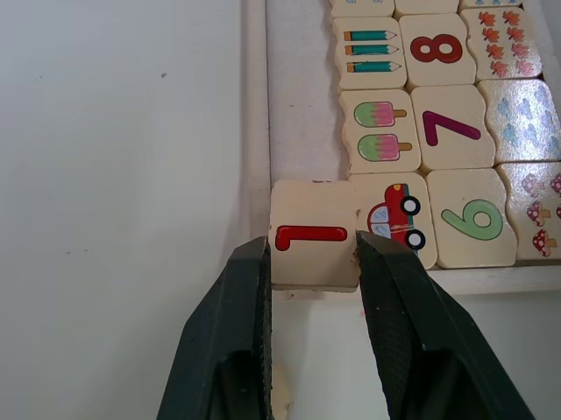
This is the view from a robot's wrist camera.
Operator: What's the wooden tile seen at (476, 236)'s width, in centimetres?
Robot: Roughly 2.6 cm
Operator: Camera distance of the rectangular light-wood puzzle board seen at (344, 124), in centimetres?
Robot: Roughly 13.1 cm
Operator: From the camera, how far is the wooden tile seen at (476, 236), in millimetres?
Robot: Roughly 118 mm
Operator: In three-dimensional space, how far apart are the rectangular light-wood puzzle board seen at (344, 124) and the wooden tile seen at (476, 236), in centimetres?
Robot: Roughly 6.2 cm
